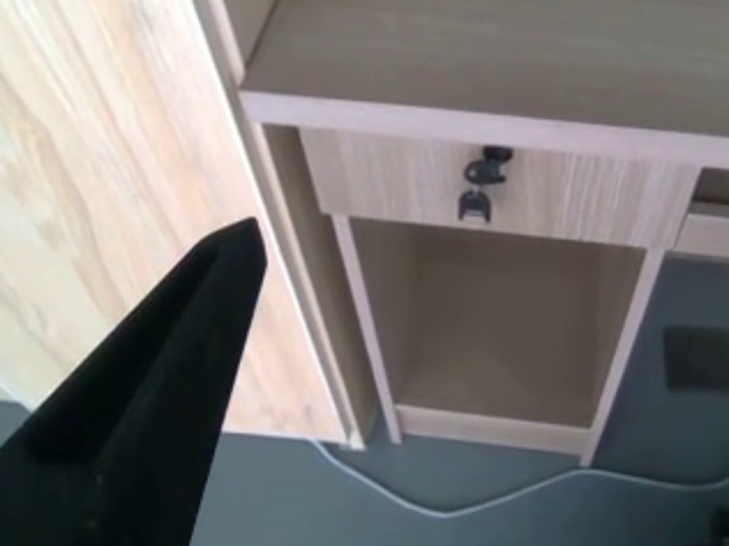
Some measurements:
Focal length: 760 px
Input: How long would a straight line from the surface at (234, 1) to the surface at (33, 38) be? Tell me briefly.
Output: 12.6 cm
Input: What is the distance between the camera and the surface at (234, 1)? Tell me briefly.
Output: Around 48.1 cm.
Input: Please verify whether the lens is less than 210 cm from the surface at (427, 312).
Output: Yes.
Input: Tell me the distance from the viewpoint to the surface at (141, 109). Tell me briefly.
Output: About 53.4 cm.
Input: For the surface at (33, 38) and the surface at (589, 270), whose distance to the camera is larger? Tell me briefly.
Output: The surface at (589, 270) sits farther back.
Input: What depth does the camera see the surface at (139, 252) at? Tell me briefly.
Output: About 68.0 cm.
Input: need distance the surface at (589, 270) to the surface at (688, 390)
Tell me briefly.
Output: Roughly 22.4 cm in a straight line.
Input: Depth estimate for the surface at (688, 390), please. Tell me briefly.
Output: About 102.6 cm.
